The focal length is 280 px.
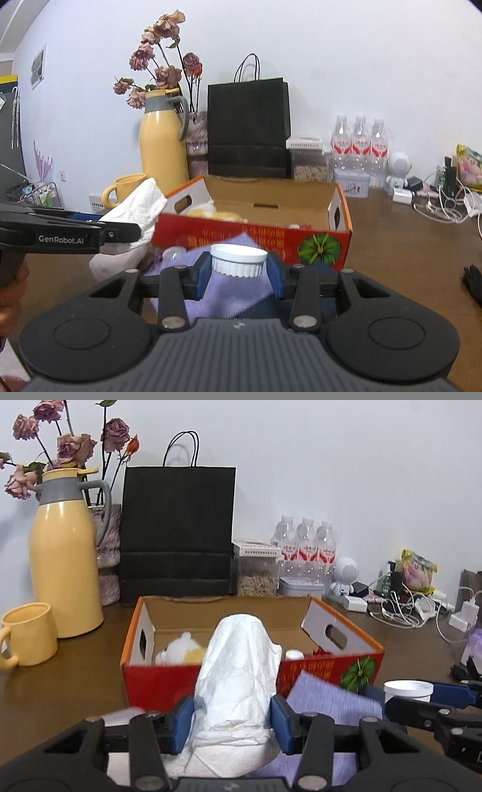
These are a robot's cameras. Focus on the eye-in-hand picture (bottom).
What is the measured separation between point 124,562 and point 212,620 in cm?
26.4

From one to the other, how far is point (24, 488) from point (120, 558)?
0.283 metres

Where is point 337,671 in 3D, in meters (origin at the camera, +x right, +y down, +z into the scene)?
(0.122, 0.091, 0.321)

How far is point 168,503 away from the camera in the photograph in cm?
58.3

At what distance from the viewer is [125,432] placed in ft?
1.465

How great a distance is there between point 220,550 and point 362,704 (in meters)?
0.472

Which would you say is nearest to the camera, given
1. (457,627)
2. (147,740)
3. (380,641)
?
(147,740)

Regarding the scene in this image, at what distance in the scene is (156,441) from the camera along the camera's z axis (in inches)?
24.52

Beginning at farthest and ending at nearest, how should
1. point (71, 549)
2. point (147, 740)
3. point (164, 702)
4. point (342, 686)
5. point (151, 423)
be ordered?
point (151, 423), point (71, 549), point (342, 686), point (164, 702), point (147, 740)

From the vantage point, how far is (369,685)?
12.72 inches

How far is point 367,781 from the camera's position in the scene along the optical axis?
5.2 centimetres

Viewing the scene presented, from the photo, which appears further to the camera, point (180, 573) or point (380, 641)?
point (180, 573)

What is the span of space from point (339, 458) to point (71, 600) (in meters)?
0.795

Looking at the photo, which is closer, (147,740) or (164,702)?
(147,740)

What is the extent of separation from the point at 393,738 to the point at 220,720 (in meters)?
0.082

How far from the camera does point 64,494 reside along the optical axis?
396mm

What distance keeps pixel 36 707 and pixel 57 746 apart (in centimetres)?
29.2

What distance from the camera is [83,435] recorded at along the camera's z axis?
421mm

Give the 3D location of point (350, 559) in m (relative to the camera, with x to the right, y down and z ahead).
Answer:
(0.326, -0.116, 0.778)

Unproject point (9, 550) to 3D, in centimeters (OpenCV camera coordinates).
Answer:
(-67.0, -16.5, 59.5)

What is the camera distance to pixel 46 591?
40.6cm

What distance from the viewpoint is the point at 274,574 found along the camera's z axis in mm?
674

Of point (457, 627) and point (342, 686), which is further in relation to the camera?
point (457, 627)
